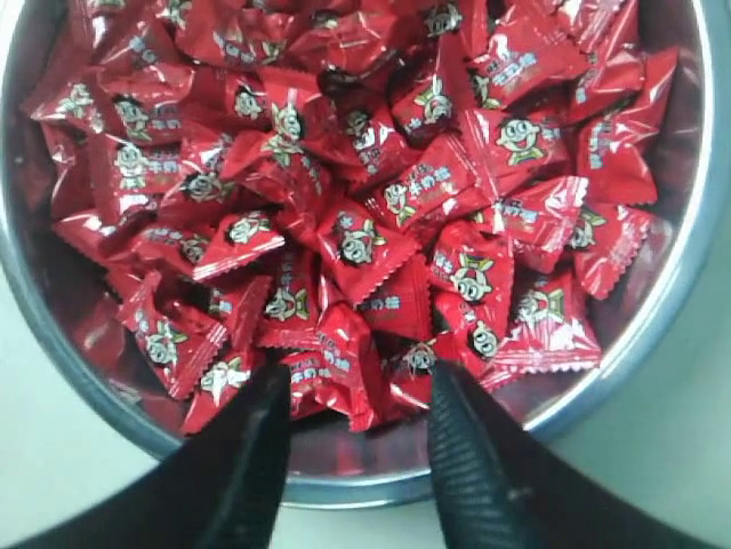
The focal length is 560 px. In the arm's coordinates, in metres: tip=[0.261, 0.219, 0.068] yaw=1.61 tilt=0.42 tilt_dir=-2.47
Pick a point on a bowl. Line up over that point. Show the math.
Bowl: at (340, 469)
Going straight down, the gripper lands at: (410, 343)
Gap right in the picture ≈ -0.016 m
Gap up in the picture ≈ -0.032 m
Picture right, in the arm's axes = (cos(yaw), sin(yaw)) = (cos(1.61), sin(1.61)) = (-0.039, 0.999)
Picture up, in the arm's axes = (-sin(yaw), cos(yaw)) = (-0.999, -0.039)
Move = gap right × picture right + gap up × picture up = -0.016 × (-0.039, 0.999) + (-0.032) × (-0.999, -0.039) = (0.033, -0.015) m
Goal = tip + move = (0.261, 0.219) + (0.033, -0.015) = (0.294, 0.204) m
Distance to move = √(0.033² + (-0.015)²) = 0.036 m
Lined up before moving (within 0.02 m)? 0.036 ≥ 0.02, so no
